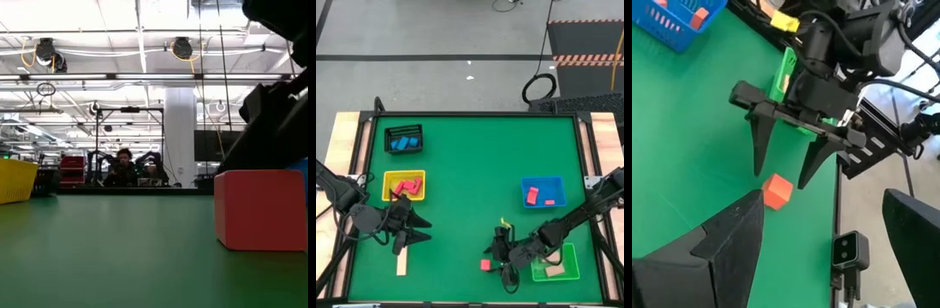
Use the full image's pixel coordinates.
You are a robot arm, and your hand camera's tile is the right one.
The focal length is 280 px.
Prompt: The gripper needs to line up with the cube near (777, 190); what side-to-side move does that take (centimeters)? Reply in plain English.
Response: It comes to 3.7 centimetres left.

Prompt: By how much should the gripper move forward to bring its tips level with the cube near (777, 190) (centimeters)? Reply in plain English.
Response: Roughly 22.1 centimetres.

